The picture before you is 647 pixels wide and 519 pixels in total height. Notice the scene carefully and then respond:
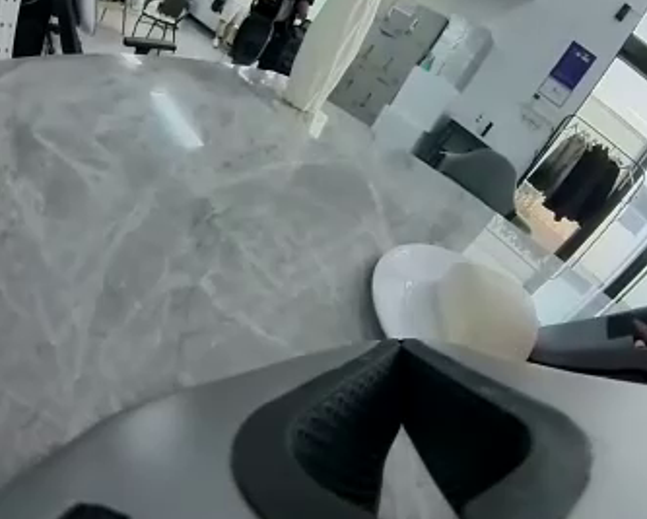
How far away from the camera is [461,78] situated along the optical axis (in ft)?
7.366

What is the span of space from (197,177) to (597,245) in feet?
12.369

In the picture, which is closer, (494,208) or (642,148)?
(494,208)

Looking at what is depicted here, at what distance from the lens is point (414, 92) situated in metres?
2.349

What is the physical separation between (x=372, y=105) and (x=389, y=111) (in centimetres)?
24.7

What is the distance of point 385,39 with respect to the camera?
2.359m

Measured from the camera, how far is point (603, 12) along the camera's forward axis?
4.397 ft

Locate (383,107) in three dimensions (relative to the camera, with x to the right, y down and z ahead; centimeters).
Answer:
(54.2, -146.9, 256.7)

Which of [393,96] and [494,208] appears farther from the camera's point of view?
[393,96]

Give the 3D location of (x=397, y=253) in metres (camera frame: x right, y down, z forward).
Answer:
(0.054, -0.003, 0.216)

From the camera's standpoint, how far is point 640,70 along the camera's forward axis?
1.440 metres

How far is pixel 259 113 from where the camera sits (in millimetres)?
310

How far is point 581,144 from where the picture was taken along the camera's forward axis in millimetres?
1859

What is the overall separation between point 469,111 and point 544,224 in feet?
5.045

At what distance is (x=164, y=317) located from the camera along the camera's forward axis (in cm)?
12.3

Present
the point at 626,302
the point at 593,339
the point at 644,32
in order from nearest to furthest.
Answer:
1. the point at 593,339
2. the point at 644,32
3. the point at 626,302

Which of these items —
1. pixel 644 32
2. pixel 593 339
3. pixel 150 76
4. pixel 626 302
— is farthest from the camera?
pixel 626 302

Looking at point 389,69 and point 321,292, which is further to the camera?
point 389,69

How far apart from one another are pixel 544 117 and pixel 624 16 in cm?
140.5

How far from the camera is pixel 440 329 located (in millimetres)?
186

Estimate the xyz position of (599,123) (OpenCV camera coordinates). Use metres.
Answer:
(2.733, -1.290, 1.909)

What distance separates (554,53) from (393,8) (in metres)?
1.706

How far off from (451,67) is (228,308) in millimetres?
3016
